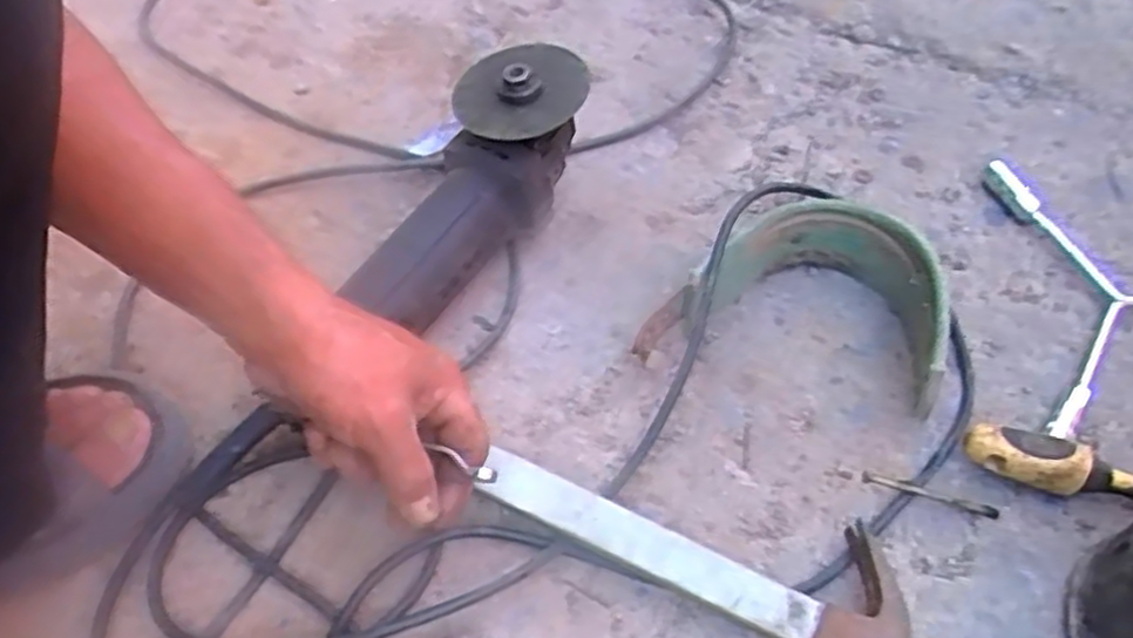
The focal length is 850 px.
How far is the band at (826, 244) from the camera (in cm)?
54.6
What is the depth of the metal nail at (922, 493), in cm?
50.6
